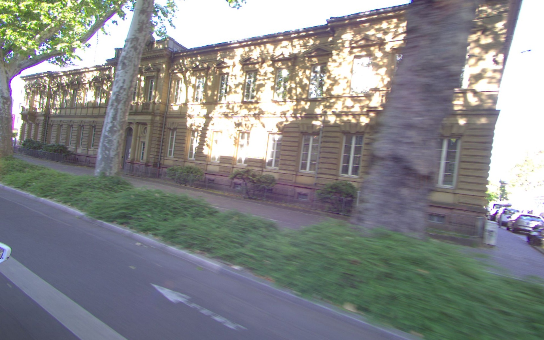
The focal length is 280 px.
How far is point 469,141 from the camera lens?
40.4 ft

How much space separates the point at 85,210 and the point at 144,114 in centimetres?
1880

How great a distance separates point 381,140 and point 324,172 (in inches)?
444

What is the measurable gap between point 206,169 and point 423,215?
1831 centimetres

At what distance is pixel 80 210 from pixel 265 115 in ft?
42.8

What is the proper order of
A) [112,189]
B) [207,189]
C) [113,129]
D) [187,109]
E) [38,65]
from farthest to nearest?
[187,109]
[207,189]
[38,65]
[113,129]
[112,189]

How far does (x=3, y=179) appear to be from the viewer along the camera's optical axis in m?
10.4

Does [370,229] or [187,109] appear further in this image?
[187,109]

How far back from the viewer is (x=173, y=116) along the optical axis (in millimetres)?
23068

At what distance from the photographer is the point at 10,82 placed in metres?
14.0

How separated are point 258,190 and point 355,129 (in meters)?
6.40

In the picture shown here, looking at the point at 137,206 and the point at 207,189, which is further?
the point at 207,189

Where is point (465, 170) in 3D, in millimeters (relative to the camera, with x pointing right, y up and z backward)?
(8519, 308, -12367)

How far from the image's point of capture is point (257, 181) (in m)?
16.0

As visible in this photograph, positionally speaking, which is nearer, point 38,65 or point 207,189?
point 38,65

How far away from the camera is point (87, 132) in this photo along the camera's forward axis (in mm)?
30173

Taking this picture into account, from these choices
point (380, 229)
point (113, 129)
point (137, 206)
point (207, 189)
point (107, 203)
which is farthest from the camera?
point (207, 189)

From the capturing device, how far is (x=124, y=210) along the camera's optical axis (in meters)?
6.38

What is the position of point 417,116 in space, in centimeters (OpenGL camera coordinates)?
(219, 90, -425)

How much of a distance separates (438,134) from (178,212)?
539cm

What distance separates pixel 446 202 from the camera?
12.8 m

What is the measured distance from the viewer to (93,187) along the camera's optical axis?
8293 mm

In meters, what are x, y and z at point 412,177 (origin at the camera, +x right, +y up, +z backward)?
(2.11, 0.00, -4.25)
